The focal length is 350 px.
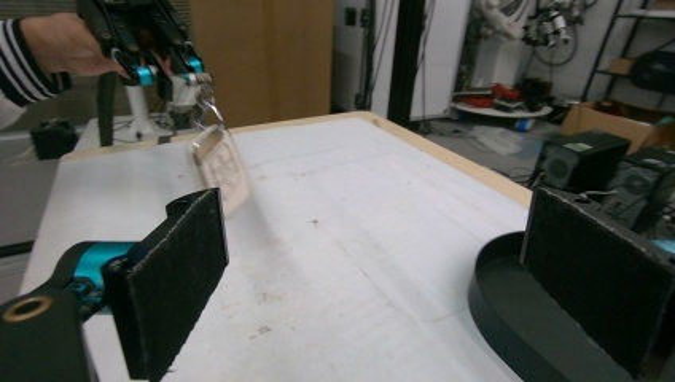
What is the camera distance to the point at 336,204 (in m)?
0.414

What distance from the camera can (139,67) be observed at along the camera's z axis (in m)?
0.285

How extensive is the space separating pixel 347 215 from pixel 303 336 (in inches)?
6.57

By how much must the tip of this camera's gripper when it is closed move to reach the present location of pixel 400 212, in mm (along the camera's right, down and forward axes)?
(64, 19, 290)

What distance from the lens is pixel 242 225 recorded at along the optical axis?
1.217ft

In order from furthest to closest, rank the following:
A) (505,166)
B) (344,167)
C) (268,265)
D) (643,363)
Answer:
(505,166)
(344,167)
(268,265)
(643,363)

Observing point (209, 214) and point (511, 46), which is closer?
point (209, 214)

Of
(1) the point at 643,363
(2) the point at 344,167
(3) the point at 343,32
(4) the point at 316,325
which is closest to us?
(1) the point at 643,363

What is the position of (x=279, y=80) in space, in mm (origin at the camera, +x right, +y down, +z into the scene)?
(-339, -641, 2016)

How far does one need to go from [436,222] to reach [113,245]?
35.4 centimetres

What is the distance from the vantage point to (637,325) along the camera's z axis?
0.062 meters

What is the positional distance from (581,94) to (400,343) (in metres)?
3.546

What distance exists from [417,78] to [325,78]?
27.78 inches

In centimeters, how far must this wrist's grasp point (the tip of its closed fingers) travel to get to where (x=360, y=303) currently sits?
18.9

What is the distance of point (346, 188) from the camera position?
1.474 ft

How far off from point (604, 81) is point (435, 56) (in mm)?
1619

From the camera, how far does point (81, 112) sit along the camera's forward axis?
253.5 centimetres

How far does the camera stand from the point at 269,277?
0.993 feet

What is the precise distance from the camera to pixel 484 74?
3047 mm

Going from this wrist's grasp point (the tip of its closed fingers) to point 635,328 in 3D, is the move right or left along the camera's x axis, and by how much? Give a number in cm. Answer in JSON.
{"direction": "right", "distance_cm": 4.6}

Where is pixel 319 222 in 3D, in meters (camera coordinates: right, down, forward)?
(-0.020, 0.035, 0.380)

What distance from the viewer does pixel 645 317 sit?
61 mm

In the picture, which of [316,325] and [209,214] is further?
[316,325]

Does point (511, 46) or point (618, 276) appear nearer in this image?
point (618, 276)

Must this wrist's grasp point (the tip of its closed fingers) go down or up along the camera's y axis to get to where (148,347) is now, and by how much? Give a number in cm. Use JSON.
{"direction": "down", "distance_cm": 2.1}

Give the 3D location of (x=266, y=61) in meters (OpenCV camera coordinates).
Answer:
(-0.398, -0.725, 1.940)

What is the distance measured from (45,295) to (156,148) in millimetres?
549
